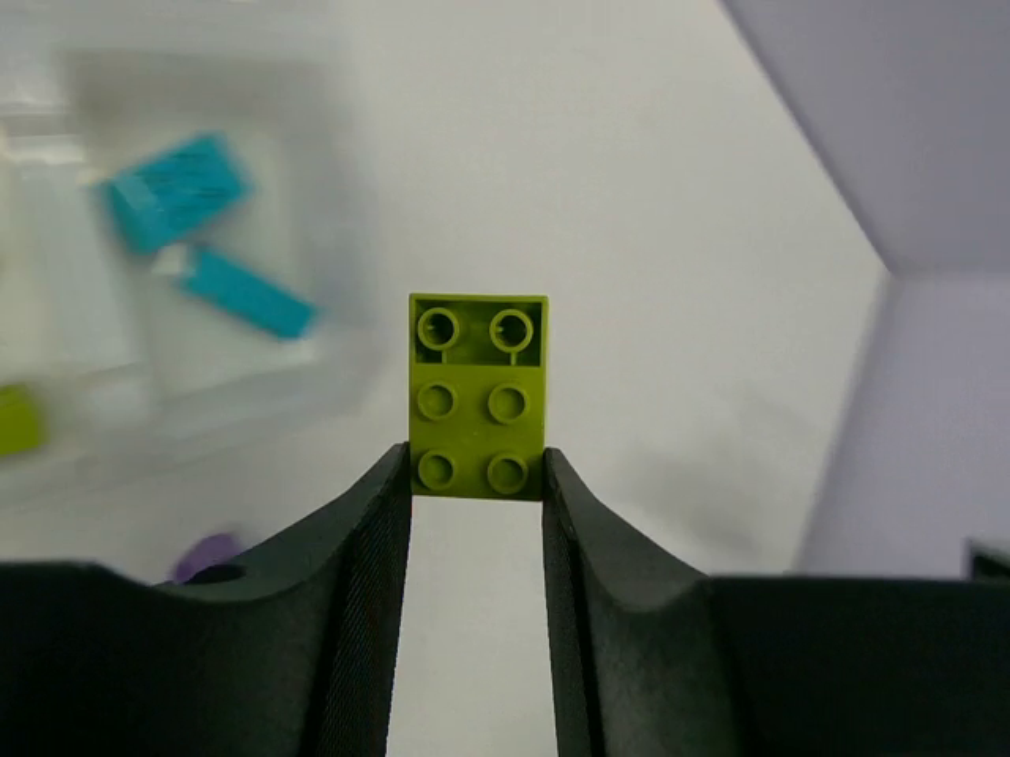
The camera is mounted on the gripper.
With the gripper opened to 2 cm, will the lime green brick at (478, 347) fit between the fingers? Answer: No.
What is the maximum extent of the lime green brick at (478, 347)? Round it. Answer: 5 cm.
